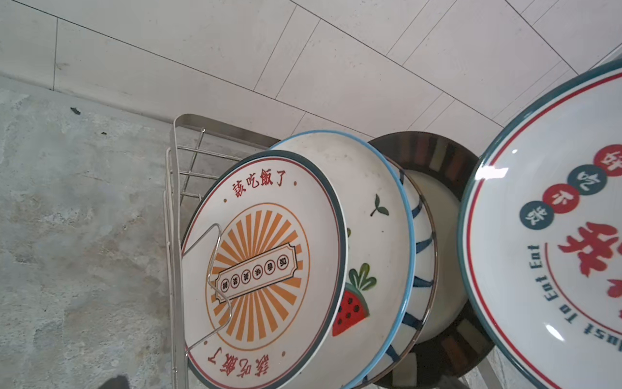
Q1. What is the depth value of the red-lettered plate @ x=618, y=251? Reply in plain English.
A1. Somewhere near 20.8 centimetres.

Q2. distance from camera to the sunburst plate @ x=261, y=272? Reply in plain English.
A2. It's about 25.5 centimetres away.

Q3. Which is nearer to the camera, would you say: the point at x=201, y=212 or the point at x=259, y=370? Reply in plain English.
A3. The point at x=259, y=370 is the nearer one.

